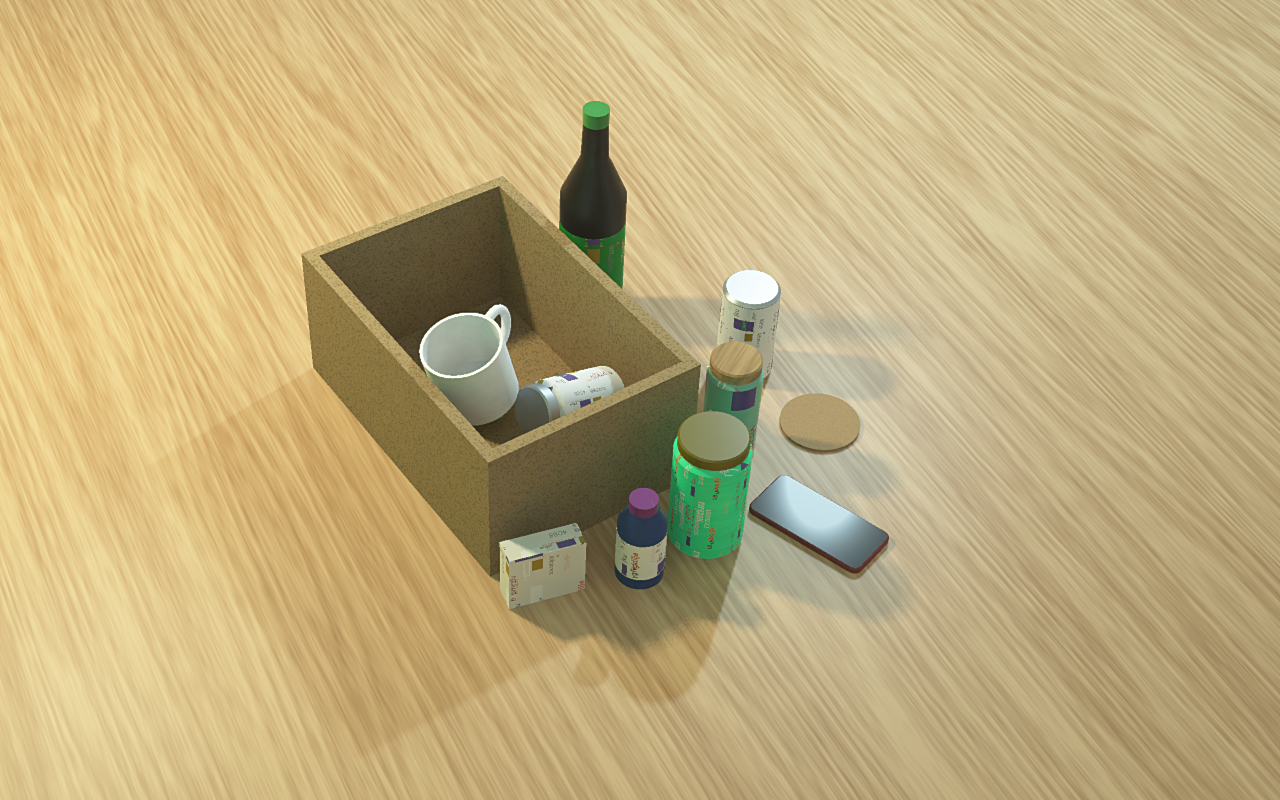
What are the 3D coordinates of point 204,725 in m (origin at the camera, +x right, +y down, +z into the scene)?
(-0.417, 0.312, 1.808)

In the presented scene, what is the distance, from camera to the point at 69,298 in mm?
2241

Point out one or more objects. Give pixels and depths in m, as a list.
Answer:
- phone (819,524): 2.020 m
- box (542,565): 1.899 m

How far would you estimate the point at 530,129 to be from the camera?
2527 millimetres

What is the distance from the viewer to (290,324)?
222.5 cm

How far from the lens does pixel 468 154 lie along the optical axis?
8.139ft

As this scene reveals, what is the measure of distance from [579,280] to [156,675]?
617mm

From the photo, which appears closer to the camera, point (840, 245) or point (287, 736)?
point (287, 736)

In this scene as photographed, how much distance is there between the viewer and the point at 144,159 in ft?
8.013

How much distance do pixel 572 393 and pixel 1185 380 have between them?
75.9cm

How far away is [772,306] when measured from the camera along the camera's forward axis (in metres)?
2.111

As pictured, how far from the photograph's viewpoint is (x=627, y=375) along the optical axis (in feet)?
6.802

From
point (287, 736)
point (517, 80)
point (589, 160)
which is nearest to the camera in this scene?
point (287, 736)

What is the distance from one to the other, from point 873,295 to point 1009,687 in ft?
1.971

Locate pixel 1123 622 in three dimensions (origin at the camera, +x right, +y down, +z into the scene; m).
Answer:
(0.500, 0.230, 1.951)

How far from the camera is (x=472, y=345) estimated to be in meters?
1.991

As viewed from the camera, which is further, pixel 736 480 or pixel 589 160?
pixel 589 160

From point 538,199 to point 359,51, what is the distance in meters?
0.415
